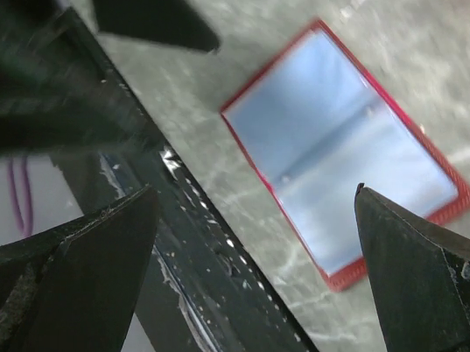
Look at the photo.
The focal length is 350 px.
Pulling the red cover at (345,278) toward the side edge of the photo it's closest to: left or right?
Right.
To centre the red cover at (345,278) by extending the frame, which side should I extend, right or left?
Right.
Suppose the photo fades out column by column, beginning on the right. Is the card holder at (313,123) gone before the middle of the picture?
Yes.
